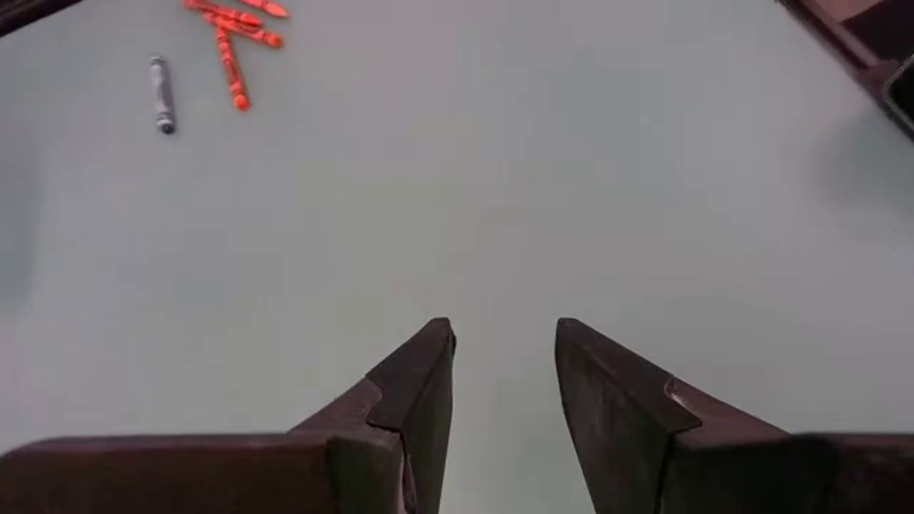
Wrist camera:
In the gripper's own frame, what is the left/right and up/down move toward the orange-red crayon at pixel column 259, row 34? Left: 16.9 cm, up: 9.9 cm
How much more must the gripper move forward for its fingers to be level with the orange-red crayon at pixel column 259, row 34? About 30.0 cm
